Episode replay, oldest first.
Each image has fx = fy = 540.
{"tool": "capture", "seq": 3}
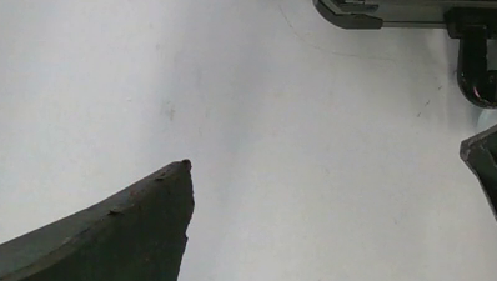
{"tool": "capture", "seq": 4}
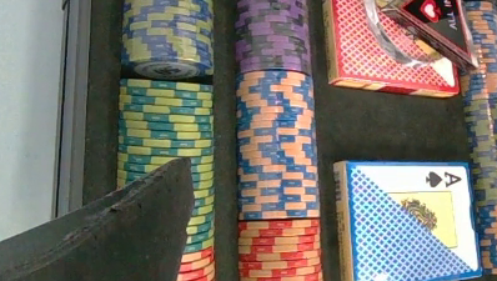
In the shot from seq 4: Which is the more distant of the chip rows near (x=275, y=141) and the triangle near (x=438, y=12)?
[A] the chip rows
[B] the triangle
B
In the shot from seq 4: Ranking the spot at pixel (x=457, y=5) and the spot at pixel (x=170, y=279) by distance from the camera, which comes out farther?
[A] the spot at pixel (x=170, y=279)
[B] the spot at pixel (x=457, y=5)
B
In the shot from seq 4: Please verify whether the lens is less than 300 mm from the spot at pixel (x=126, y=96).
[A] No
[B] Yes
B
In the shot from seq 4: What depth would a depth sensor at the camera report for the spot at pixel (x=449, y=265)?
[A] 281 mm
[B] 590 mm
A
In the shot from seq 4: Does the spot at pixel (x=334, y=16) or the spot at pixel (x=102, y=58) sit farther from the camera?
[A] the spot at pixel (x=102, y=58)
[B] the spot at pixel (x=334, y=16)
B
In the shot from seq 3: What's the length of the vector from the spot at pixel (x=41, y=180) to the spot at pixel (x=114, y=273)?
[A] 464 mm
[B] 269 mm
B
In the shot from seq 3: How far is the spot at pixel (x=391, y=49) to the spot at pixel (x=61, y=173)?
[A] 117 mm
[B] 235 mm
B
